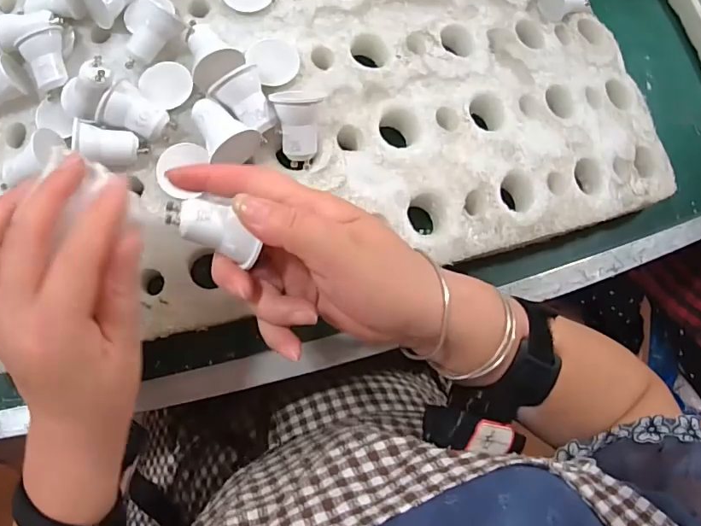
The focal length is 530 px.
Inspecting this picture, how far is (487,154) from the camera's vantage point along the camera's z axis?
1.126 feet

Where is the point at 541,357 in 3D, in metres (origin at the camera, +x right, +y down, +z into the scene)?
(0.113, 0.052, 0.287)

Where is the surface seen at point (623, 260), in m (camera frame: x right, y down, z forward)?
(0.234, -0.003, 0.401)

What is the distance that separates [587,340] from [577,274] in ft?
0.316

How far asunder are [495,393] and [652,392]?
0.424 feet

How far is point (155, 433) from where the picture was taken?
0.453 m

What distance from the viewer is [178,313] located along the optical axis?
0.961ft

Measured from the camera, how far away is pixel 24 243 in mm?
189

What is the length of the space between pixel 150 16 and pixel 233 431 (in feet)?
1.014

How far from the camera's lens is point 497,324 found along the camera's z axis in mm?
270

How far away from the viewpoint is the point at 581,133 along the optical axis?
36.5 cm

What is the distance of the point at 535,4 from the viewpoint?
39.2cm

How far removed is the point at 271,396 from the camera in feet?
1.317

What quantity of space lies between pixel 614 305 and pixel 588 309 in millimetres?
90

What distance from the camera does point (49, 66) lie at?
10.73 inches

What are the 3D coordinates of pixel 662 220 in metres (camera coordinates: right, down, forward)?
(0.291, -0.038, 0.417)
